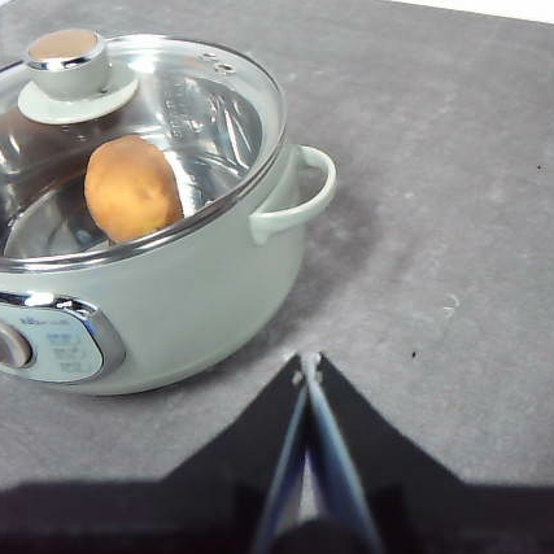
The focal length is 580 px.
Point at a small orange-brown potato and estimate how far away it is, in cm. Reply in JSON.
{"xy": [132, 199], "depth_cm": 38.2}
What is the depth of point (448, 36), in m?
0.71
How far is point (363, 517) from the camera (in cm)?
7.5
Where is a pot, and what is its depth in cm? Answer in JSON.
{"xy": [66, 309], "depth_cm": 29.7}
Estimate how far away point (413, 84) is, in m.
0.64
